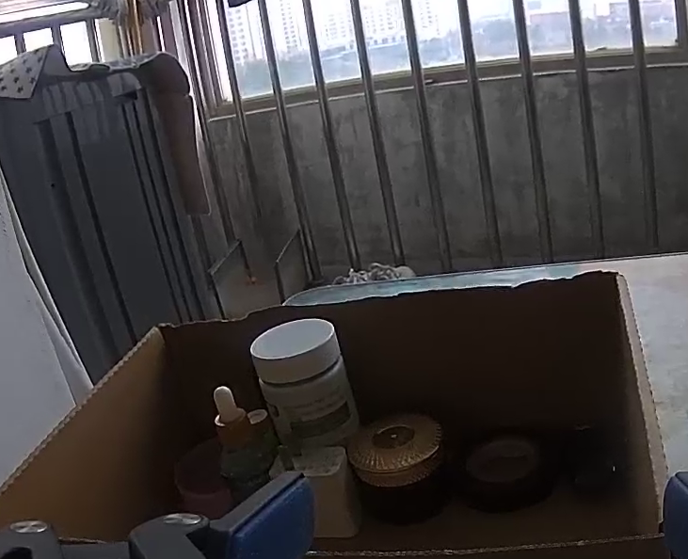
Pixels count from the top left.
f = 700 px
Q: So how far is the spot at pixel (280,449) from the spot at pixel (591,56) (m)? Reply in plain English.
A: The actual distance between the spot at pixel (280,449) and the spot at pixel (591,56) is close to 1.54 metres.
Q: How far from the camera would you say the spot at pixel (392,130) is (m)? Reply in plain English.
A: Seen from the camera, the spot at pixel (392,130) lies at a depth of 1.98 metres.
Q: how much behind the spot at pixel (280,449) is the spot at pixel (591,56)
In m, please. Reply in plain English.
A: The extra depth of the spot at pixel (591,56) over the spot at pixel (280,449) is 1.22 metres.
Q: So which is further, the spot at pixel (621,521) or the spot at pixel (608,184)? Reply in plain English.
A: Between the spot at pixel (621,521) and the spot at pixel (608,184), the more distant from the lens is the spot at pixel (608,184).
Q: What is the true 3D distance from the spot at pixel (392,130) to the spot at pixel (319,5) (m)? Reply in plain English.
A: The spot at pixel (392,130) and the spot at pixel (319,5) sit about 0.44 metres from each other.
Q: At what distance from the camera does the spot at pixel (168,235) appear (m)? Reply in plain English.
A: The spot at pixel (168,235) lies at roughly 1.62 metres from the camera.
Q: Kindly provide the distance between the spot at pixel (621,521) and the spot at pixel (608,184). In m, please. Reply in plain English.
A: Taking depth into account, the spot at pixel (621,521) and the spot at pixel (608,184) are 1.55 metres apart.
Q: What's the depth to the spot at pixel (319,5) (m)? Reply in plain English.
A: The distance from the camera to the spot at pixel (319,5) is 1.96 metres.
